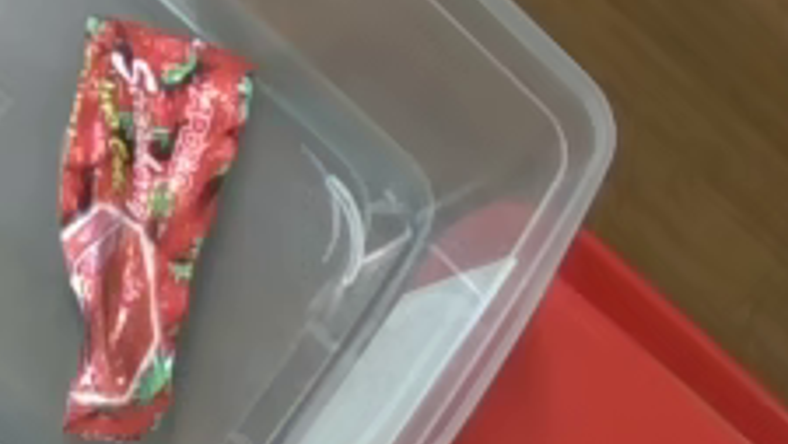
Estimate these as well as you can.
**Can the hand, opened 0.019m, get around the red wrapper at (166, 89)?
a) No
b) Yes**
a

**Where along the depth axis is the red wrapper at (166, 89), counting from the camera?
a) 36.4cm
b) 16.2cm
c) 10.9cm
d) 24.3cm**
a

